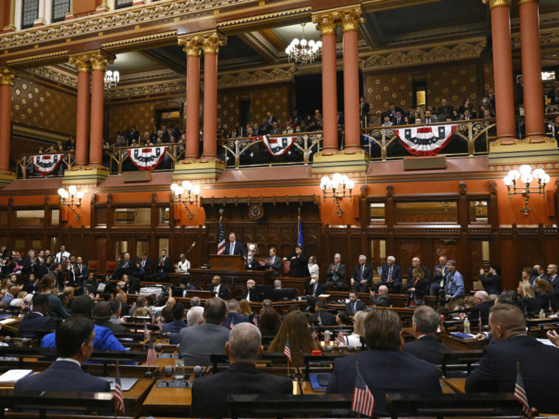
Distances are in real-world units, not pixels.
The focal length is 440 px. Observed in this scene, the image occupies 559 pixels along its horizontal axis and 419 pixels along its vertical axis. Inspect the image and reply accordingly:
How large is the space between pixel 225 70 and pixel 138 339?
17.0 metres

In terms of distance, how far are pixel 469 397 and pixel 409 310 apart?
5.93m

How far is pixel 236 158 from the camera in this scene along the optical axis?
15.2 meters

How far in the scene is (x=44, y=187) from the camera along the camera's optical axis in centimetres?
1742

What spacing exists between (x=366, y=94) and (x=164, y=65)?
9.37 m

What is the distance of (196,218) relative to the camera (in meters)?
14.7

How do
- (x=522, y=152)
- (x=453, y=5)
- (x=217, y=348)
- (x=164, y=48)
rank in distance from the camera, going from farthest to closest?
(x=164, y=48)
(x=453, y=5)
(x=522, y=152)
(x=217, y=348)

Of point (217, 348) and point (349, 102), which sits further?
point (349, 102)

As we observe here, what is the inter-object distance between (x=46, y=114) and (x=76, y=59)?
5274 mm

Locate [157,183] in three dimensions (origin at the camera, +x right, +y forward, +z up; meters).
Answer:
(-4.38, 15.55, 0.92)

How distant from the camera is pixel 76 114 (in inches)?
899

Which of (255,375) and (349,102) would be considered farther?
(349,102)

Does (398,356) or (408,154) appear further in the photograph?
(408,154)

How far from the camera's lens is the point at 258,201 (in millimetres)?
13503

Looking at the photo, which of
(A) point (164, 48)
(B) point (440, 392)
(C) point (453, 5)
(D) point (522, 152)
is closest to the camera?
(B) point (440, 392)

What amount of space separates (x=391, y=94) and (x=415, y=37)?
2.31m

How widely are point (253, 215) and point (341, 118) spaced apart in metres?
5.10

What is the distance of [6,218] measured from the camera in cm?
1784

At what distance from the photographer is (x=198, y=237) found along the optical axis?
47.2 feet

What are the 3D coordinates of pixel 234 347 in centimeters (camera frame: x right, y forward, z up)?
(-30, 289, -92)

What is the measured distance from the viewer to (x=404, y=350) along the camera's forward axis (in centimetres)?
397

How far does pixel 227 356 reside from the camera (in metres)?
3.74

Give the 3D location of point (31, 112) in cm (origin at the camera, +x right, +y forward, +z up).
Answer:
(-1180, 2041, 464)
